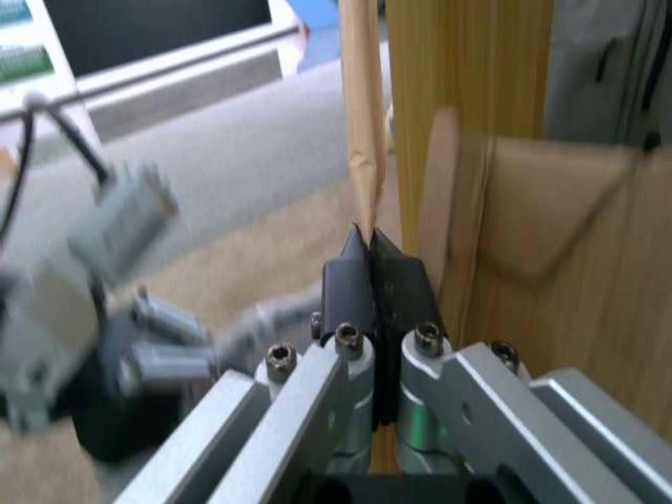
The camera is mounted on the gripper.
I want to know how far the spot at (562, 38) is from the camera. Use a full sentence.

The camera is separated from the spot at (562, 38) by 764mm.

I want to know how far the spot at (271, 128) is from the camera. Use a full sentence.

The camera is separated from the spot at (271, 128) by 1779mm.

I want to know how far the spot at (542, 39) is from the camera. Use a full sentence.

The camera is separated from the spot at (542, 39) by 683mm.

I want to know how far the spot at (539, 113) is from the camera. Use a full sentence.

The camera is separated from the spot at (539, 113) by 744mm.

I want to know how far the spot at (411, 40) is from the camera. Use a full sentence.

The camera is separated from the spot at (411, 40) by 535mm.

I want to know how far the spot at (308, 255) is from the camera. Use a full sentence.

The camera is separated from the spot at (308, 255) by 887mm.

